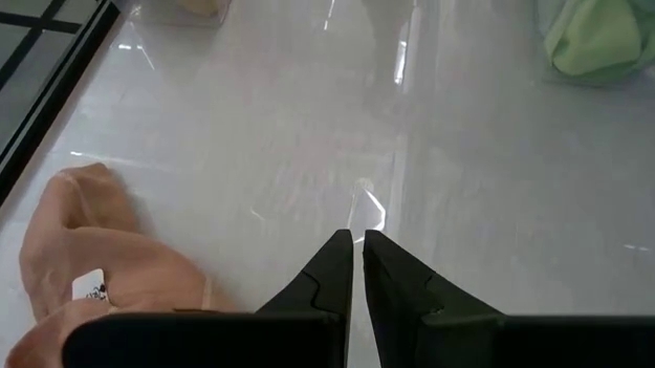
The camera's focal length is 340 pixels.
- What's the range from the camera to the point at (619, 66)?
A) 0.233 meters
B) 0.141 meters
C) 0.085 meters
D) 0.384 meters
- D
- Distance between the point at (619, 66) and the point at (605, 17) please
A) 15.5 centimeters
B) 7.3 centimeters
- B
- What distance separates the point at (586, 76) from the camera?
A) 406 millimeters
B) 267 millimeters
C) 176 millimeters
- A
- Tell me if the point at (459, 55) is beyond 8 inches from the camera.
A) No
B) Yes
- B
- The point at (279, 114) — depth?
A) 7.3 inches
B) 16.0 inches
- B
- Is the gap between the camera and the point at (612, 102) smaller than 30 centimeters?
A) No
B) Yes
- A
